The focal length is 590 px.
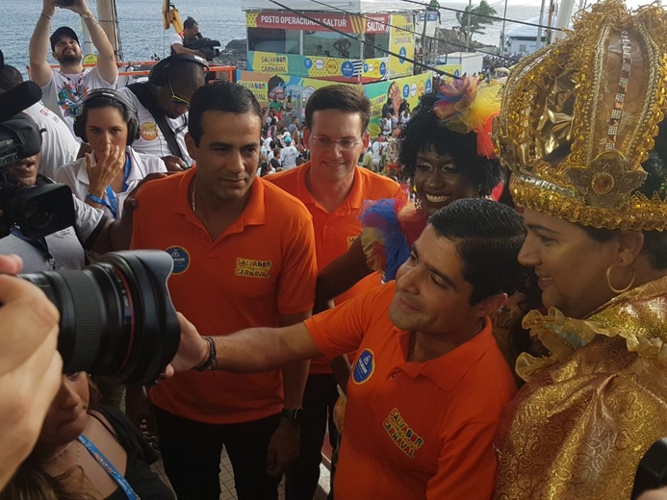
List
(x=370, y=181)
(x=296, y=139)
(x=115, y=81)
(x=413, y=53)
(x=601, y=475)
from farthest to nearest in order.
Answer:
(x=413, y=53)
(x=296, y=139)
(x=115, y=81)
(x=370, y=181)
(x=601, y=475)

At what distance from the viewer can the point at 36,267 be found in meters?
2.48

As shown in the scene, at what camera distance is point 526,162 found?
1673 mm

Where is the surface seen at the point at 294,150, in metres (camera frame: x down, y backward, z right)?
(-1.97, -11.70, -0.78)

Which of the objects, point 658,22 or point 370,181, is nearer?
point 658,22

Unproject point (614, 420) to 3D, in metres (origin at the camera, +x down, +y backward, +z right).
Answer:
(0.39, -1.31, 0.64)

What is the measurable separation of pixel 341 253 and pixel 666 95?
1750 mm

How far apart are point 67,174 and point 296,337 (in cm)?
165

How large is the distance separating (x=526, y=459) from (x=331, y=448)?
7.19ft

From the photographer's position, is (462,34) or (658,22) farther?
(462,34)

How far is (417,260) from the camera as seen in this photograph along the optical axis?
5.77 feet

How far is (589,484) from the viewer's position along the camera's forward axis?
4.29 feet

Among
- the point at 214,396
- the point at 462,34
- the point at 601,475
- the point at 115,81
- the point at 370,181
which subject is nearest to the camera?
the point at 601,475

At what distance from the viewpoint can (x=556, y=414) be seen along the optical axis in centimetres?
141

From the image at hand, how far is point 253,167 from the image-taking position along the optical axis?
2505mm

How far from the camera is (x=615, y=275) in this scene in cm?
150

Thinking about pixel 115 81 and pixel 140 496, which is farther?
pixel 115 81

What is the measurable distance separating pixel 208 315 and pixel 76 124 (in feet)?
5.37

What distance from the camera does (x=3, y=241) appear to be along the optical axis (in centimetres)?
245

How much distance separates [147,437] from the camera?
3233 mm

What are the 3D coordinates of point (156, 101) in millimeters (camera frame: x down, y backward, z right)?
(-976, -3909, -1160)

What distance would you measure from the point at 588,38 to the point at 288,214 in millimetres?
1297
